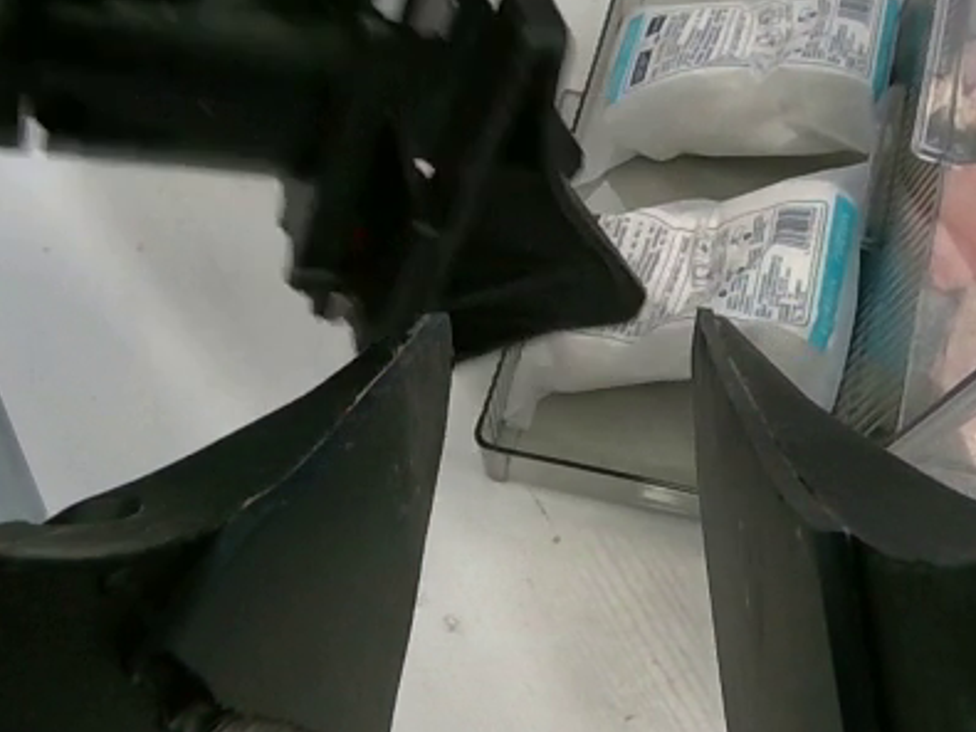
Which way, and how far, should the hand shift sideways to be centered on the white packet near (767, 75)?
Answer:
Close to 66 millimetres to the right.
how far do I still have to push forward to be even with the white packet near (767, 75)
Answer:
208 millimetres ahead.
